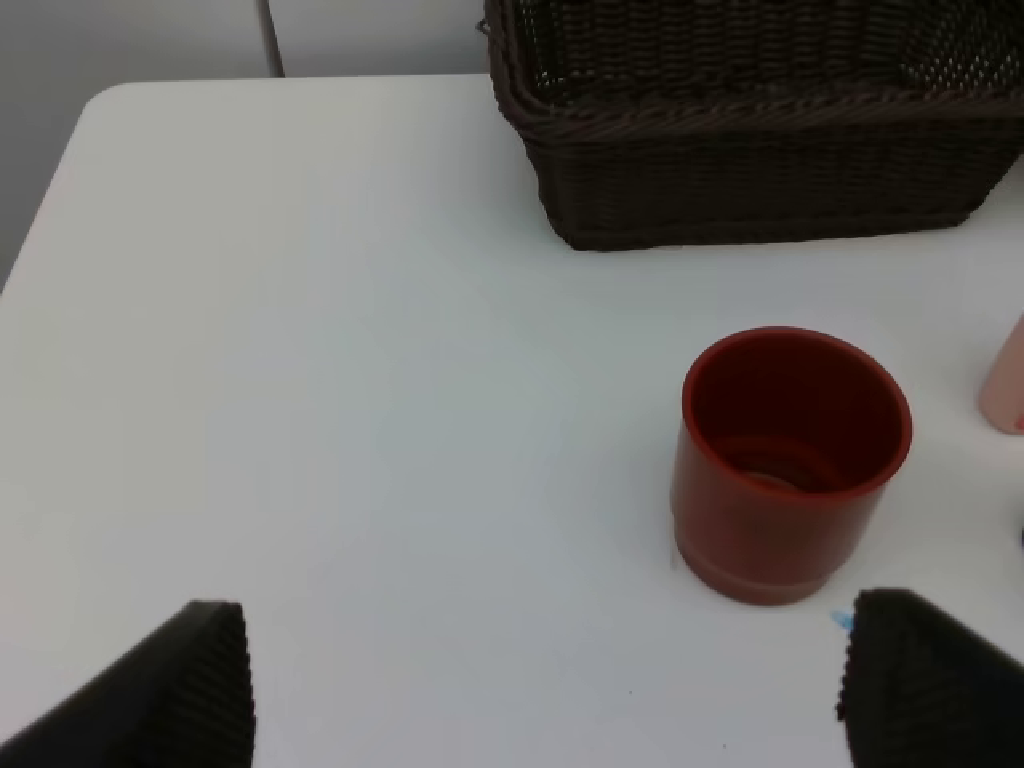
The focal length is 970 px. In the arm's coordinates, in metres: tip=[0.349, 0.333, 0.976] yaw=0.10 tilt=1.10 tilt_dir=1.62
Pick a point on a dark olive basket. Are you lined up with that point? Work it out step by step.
Dark olive basket: pixel (768, 144)
Spot straight below the gripper: below the image
Gap right in the image ≈ 0.141 m
Gap up in the image ≈ 0.357 m
Image right, in the arm's axes = (cos(yaw), sin(yaw)) = (cos(0.10), sin(0.10)) = (0.995, 0.100)
Image up, in the arm's axes = (-sin(yaw), cos(yaw)) = (-0.100, 0.995)
Move = gap right * image right + gap up * image up = 0.141 * (0.995, 0.100) + 0.357 * (-0.100, 0.995) = (0.105, 0.369) m
Target = tip + move = (0.349, 0.333) + (0.105, 0.369) = (0.454, 0.702) m
Distance to move = sqrt(0.105^2 + 0.369^2) = 0.384 m
Lined up (within 0.02 m)? 0.384 >= 0.02, so no
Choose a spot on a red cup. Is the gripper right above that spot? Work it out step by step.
Red cup: pixel (794, 464)
Spot straight below the gripper: below the image
Gap right in the image ≈ 0.145 m
Gap up in the image ≈ 0.201 m
Image right, in the arm's axes = (cos(yaw), sin(yaw)) = (cos(0.10), sin(0.10)) = (0.995, 0.100)
Image up, in the arm's axes = (-sin(yaw), cos(yaw)) = (-0.100, 0.995)
Move = gap right * image right + gap up * image up = 0.145 * (0.995, 0.100) + 0.201 * (-0.100, 0.995) = (0.124, 0.214) m
Target = tip + move = (0.349, 0.333) + (0.124, 0.214) = (0.473, 0.547) m
Distance to move = sqrt(0.124^2 + 0.214^2) = 0.247 m
Lined up (within 0.02 m)? 0.247 >= 0.02, so no
